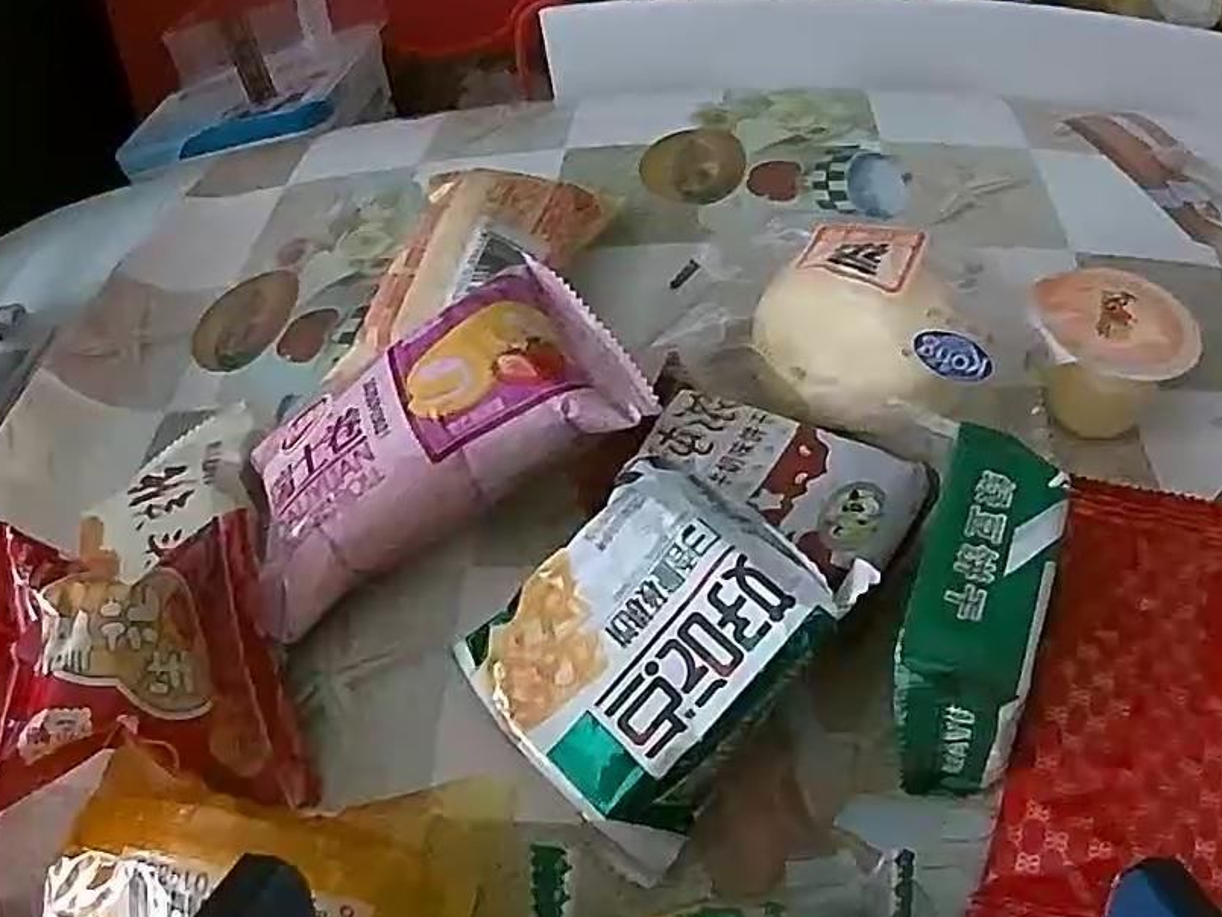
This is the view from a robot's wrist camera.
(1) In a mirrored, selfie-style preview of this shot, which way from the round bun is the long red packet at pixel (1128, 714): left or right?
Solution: left
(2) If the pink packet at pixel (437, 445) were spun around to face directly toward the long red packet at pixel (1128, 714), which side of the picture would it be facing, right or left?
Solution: right
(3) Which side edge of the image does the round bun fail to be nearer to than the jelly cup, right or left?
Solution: right
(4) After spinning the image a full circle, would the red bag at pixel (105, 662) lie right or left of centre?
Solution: left
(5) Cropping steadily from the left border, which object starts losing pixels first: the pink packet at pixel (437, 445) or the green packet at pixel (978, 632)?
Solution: the pink packet
